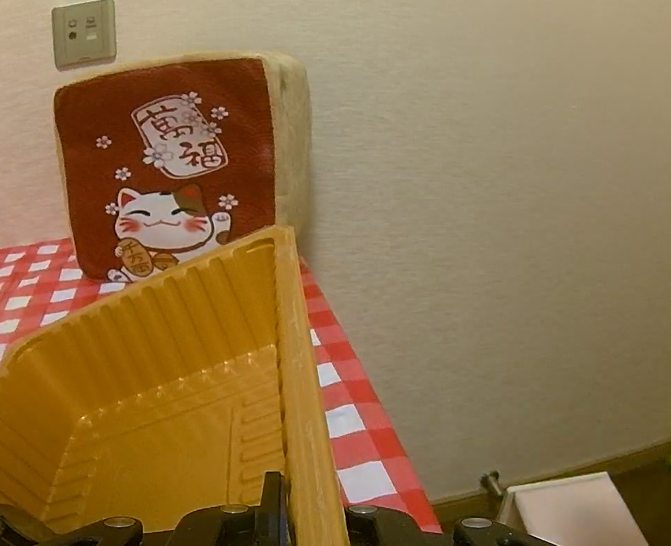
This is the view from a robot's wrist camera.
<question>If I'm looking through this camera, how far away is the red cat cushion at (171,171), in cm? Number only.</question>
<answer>49.0</answer>
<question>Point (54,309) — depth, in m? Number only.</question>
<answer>0.482</answer>
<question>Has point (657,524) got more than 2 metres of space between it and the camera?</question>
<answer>nope</answer>
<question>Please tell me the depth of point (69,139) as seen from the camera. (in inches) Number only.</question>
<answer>19.1</answer>
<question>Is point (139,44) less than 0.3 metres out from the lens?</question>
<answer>nope</answer>
